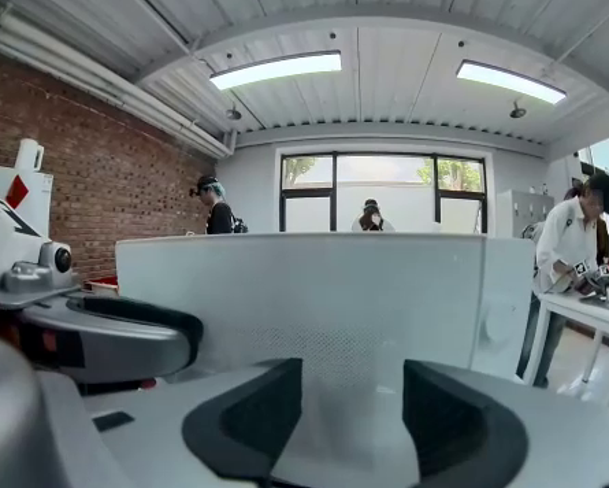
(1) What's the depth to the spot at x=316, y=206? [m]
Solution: about 3.403 m
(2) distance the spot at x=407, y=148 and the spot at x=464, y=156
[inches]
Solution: about 40.4 in
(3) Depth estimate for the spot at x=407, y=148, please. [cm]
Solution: about 285.6 cm
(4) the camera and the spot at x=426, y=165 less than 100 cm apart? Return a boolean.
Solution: false
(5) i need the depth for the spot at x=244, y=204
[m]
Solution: about 3.565 m
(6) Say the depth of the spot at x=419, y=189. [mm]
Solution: about 2914 mm
